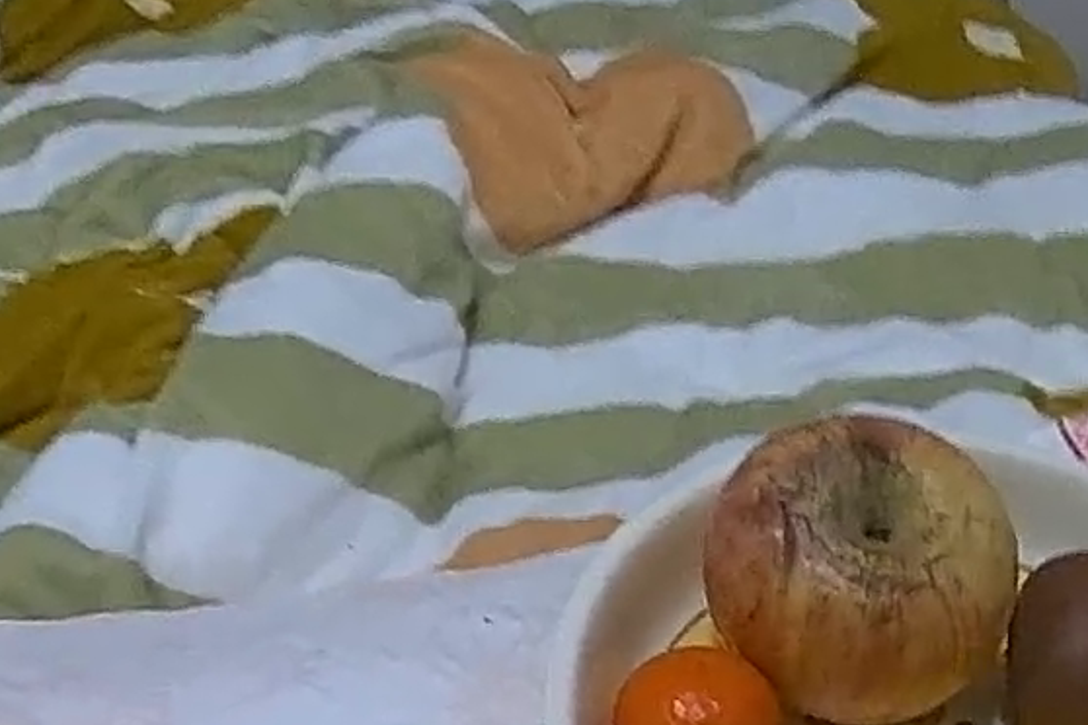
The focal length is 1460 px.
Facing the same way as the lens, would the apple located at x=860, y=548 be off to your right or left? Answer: Right
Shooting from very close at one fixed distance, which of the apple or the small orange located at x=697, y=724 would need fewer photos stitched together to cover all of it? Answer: The small orange
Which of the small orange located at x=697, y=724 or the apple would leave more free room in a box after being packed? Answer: The small orange
